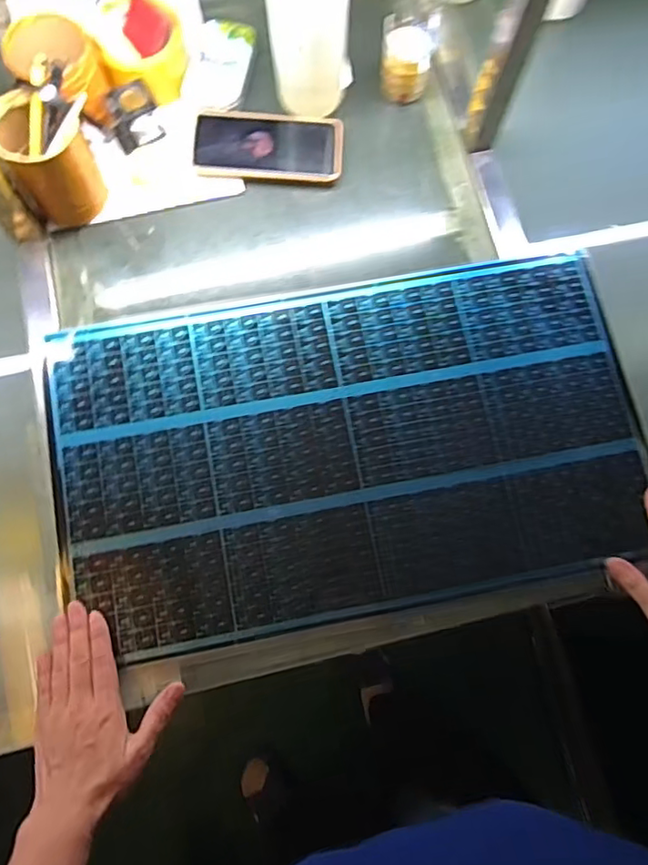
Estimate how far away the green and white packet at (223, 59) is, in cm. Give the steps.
Opposite edges: (231, 21), (208, 109)
Actual size across the line of sight ≈ 10.4 cm
Size in the image = √((231 − 208)² + (109 − 21)²) = 91 px
Focal length ≈ 580 px
Distance from the camera = focal length × actual size ÷ size in the image = 580 × 10.4 ÷ 91 = 66.3 cm
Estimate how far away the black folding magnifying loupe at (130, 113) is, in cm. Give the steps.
Opposite edges: (117, 87), (144, 145)
Actual size across the line of sight ≈ 7.0 cm
Size in the image = √((144 − 117)² + (145 − 87)²) = 64 px
Distance from the camera = focal length × actual size ÷ size in the image = 580 × 7.0 ÷ 64 = 63.4 cm
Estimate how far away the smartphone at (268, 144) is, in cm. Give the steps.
Opposite edges: (193, 143), (342, 155)
Actual size across the line of sight ≈ 16.8 cm
Size in the image = √((342 − 193)² + (155 − 143)²) = 149 px
Distance from the camera = focal length × actual size ÷ size in the image = 580 × 16.8 ÷ 149 = 65.4 cm
